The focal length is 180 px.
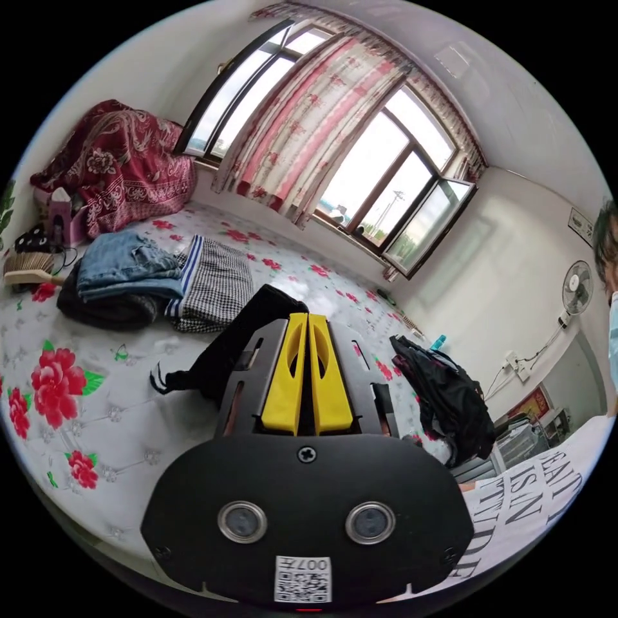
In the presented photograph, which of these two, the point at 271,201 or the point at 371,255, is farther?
the point at 371,255

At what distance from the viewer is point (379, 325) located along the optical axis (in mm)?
1414

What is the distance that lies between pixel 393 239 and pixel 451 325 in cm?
132.2

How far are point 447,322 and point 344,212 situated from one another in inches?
68.83

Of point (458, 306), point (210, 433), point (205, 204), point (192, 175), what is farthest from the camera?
point (458, 306)

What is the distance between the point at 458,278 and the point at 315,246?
67.68 inches

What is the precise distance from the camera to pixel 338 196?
5.858 ft

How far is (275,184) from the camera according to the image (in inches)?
52.05

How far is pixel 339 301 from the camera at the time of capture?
1.31m

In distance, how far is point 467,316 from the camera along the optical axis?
151.4 centimetres

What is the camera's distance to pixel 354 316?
125.5 cm

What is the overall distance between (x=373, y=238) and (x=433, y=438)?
2.27 m

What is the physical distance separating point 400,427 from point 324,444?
2.645 feet

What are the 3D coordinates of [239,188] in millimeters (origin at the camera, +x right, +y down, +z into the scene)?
(-614, -1075, 1262)

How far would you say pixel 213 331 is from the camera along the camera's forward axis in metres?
0.52

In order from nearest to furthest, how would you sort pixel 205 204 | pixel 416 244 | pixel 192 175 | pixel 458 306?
pixel 192 175 < pixel 205 204 < pixel 458 306 < pixel 416 244

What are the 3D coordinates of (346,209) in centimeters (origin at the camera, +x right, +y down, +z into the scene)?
(41.6, -122.2, 189.7)

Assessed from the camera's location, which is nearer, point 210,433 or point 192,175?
point 210,433

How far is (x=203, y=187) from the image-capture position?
117.9cm

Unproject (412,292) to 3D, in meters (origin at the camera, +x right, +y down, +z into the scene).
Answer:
(1.368, -0.286, 2.213)

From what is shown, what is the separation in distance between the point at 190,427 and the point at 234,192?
166.9cm

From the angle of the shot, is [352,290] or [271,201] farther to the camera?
[352,290]

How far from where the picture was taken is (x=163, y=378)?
32.8 cm
